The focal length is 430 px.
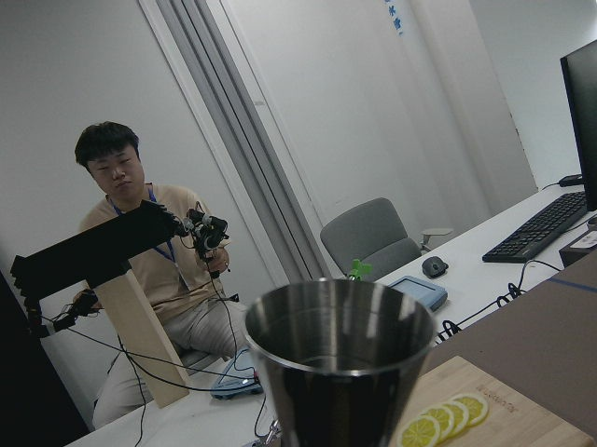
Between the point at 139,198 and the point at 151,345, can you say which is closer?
the point at 151,345

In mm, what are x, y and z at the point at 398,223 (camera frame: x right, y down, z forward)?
(511, -15, 2223)

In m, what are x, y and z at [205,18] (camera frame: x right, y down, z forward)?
(-0.129, -0.288, 0.599)

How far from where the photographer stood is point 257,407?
101.4 centimetres

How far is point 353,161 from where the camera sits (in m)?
2.757

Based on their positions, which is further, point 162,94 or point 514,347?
point 162,94

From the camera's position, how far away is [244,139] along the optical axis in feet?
2.035

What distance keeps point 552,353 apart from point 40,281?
1.171 meters

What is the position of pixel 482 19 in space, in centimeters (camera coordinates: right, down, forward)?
(91.3, -103.0, 214.9)

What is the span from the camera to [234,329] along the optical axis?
4.908 feet

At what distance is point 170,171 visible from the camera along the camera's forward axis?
2.476 metres

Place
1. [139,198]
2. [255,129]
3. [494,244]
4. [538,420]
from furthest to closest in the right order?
1. [139,198]
2. [494,244]
3. [255,129]
4. [538,420]

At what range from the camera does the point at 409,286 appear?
1223 mm

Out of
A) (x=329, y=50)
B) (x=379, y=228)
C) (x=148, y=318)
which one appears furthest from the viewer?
(x=329, y=50)

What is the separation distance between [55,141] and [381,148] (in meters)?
1.899

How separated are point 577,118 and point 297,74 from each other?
6.604ft

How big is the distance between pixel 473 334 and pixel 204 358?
110.3cm

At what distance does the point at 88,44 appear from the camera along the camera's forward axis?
234.0cm

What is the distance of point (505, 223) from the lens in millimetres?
1446

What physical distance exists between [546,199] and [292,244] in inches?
47.95

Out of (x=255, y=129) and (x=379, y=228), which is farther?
(x=379, y=228)

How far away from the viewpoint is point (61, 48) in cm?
230.8

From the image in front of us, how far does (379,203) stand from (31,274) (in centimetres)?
154.9
